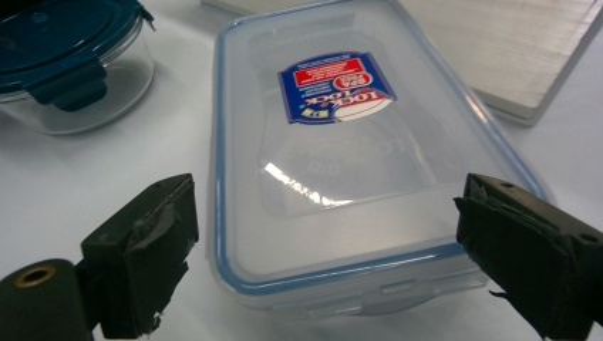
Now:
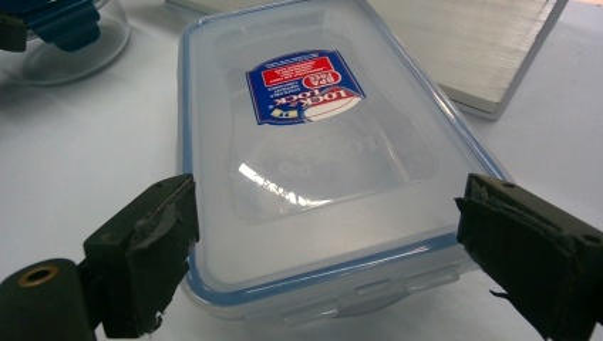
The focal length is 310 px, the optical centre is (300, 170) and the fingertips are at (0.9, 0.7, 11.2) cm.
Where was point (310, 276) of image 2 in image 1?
[331, 273]
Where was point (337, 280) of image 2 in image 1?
[359, 278]
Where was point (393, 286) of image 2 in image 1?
[417, 287]
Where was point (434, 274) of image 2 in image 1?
[460, 279]
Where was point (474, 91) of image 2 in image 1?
[509, 96]
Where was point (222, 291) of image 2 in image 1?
[250, 282]
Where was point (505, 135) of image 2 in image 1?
[542, 142]
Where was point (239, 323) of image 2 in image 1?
[265, 313]
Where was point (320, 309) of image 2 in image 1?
[344, 304]
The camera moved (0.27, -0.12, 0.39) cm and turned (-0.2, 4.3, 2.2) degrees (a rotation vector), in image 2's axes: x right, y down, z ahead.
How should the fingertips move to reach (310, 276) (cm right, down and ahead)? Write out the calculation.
In image 1: (331, 273)
Lens distortion: small
Without the rotation = (331, 273) rotated by (0.2, -4.3, -2.2) degrees = (311, 270)
Disparity in y = 270 - 276 = -6 px, too small to triangulate
Depth by eye ≈ 10.1 cm
Right of the camera = (x - centre x) · depth / focal length = (310 - 300) · 10.1 / 310 = 0.3 cm
Down from the camera = (y - centre y) · depth / focal length = (276 - 170) · 10.1 / 310 = 3.5 cm
From the fingertips = (right, down, depth) - fingertips = (0.3, 3.5, 10.1) - (0.9, 0.7, 11.2) = (-0.6, 2.8, -1.1) cm
Between the fingers? no
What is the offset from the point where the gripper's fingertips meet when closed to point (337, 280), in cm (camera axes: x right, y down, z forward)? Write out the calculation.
In image 1: (359, 278)
Lens distortion: small
Without the rotation = (359, 278) rotated by (0.2, -4.3, -2.2) degrees = (339, 274)
Disparity in y = 274 - 280 = -6 px, too small to triangulate
Depth by eye ≈ 10.1 cm
Right of the camera = (x - centre x) · depth / focal length = (337 - 300) · 10.1 / 310 = 1.2 cm
Down from the camera = (y - centre y) · depth / focal length = (280 - 170) · 10.1 / 310 = 3.6 cm
From the fingertips = (right, down, depth) - fingertips = (1.2, 3.6, 10.1) - (0.9, 0.7, 11.2) = (0.3, 2.9, -1.1) cm
Between the fingers? no
